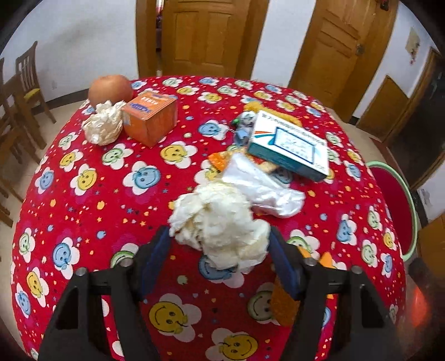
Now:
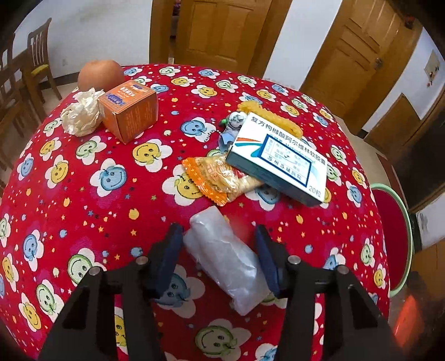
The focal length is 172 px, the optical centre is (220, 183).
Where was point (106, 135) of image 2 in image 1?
[130, 142]
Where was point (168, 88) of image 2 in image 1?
[177, 97]
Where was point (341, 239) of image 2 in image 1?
[349, 208]
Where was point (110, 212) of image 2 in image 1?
[150, 207]
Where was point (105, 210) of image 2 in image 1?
[144, 206]
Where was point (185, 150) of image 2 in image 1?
[208, 147]
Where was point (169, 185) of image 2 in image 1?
[201, 177]
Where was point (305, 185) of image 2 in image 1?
[312, 163]
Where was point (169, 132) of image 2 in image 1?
[189, 134]
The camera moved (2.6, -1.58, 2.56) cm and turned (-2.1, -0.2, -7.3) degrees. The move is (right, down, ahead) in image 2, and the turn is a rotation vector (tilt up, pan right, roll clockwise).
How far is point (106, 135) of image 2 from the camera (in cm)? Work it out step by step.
In image 1: (130, 142)
Lens distortion: too large to triangulate
Depth ≈ 15.2 cm
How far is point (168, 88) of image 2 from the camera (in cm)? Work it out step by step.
In image 1: (177, 97)
Lens distortion: too large to triangulate
Depth ≈ 21.7 cm
